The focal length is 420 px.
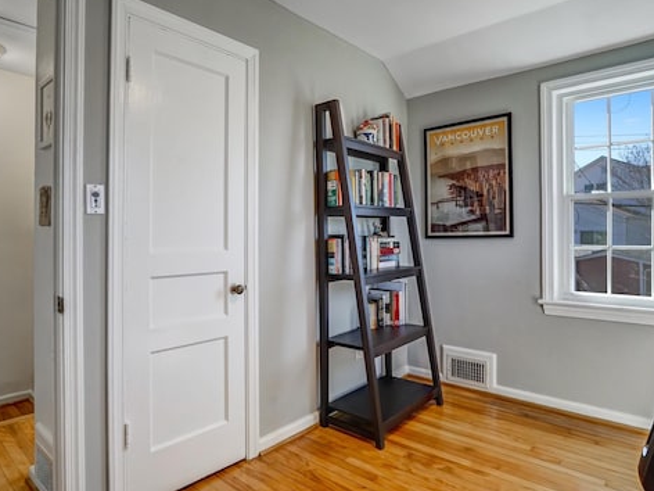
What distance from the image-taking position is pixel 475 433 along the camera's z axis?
2.45m

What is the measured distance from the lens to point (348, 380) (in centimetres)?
281

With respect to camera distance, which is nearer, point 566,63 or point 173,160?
point 173,160

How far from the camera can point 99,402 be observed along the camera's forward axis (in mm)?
1606

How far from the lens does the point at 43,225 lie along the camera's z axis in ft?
5.64

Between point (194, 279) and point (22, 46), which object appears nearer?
point (194, 279)

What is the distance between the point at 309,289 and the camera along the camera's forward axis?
8.21 feet

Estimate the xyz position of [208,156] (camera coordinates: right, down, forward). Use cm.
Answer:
(-56, -43, 195)

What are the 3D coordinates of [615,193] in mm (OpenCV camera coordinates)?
(1780, -324, 2624)

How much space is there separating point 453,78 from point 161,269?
2.47m

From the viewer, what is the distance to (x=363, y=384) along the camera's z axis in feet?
9.61

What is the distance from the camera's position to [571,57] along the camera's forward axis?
266 cm

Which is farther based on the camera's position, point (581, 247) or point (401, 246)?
point (401, 246)

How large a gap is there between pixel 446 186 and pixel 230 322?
6.48ft

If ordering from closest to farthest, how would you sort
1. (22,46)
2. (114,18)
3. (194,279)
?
1. (114,18)
2. (194,279)
3. (22,46)

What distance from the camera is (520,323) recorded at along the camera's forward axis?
291cm

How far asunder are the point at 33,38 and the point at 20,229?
1.30 m

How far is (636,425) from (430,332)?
124 centimetres

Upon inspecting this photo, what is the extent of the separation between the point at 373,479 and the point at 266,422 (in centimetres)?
62

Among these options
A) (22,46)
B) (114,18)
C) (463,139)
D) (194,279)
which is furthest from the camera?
(463,139)

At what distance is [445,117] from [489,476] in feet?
7.83

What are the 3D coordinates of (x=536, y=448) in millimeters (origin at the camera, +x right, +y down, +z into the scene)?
(1109, 1073, 2282)

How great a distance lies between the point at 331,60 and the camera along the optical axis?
2.64 meters
